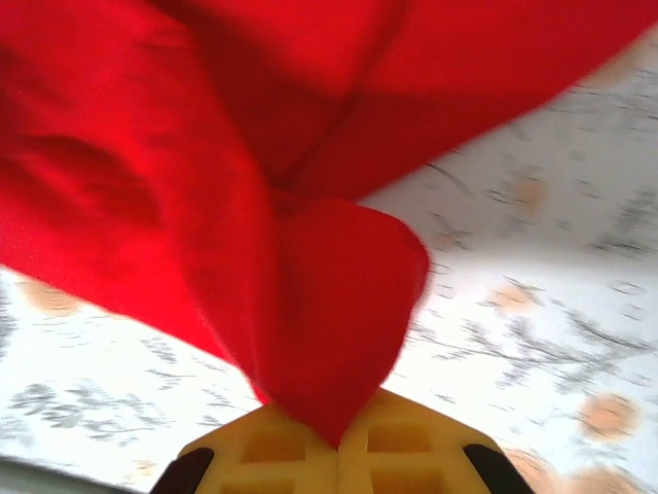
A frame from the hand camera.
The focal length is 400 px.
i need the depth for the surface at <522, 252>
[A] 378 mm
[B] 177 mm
B
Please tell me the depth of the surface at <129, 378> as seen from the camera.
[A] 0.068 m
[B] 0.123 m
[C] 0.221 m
C
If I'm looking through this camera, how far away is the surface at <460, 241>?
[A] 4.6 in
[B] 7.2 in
B
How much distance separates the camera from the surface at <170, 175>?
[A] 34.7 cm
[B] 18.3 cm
B
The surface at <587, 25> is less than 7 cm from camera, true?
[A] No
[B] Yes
A
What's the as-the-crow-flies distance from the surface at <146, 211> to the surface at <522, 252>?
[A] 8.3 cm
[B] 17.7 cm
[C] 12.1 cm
B
